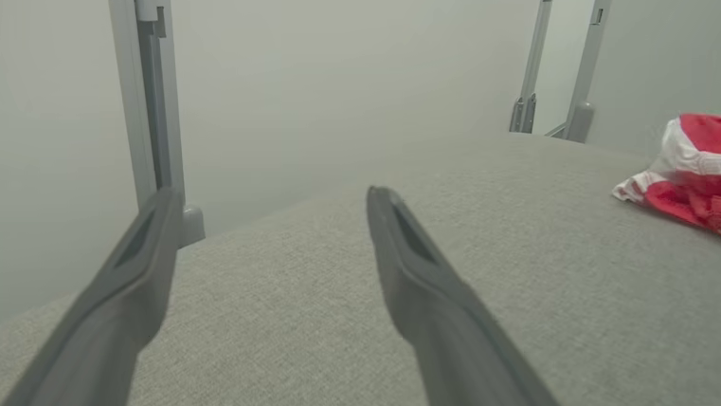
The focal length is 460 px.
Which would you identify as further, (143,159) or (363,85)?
(363,85)

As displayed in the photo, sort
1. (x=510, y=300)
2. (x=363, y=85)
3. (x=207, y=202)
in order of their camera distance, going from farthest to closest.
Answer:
(x=363, y=85)
(x=207, y=202)
(x=510, y=300)

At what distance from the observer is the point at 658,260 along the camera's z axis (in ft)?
1.065

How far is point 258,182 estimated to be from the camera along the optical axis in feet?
2.278

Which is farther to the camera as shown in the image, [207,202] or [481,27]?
[481,27]

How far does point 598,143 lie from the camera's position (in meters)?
1.167

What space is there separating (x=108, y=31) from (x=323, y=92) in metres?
0.348

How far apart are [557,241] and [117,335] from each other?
31.7 cm

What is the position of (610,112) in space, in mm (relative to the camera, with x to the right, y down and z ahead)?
(556, -206, 1129)

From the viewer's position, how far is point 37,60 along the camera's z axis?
40.1cm

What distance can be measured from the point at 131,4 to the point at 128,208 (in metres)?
0.241

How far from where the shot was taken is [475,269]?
300 mm

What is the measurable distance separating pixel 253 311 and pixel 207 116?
0.401 metres

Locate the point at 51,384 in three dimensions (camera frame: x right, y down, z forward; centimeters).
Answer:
(-4.0, 2.4, 5.6)

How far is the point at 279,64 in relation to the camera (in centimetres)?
63.9

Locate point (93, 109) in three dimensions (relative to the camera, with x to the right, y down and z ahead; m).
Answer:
(-0.289, -0.101, 0.461)

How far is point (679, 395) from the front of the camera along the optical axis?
0.731 ft

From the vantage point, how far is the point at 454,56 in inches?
37.94

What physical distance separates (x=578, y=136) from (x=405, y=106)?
51.4cm

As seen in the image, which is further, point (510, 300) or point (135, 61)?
point (135, 61)

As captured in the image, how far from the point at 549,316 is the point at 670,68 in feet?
3.232

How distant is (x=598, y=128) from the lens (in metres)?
1.155

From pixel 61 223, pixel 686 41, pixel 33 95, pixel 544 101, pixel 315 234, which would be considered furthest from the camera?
pixel 544 101
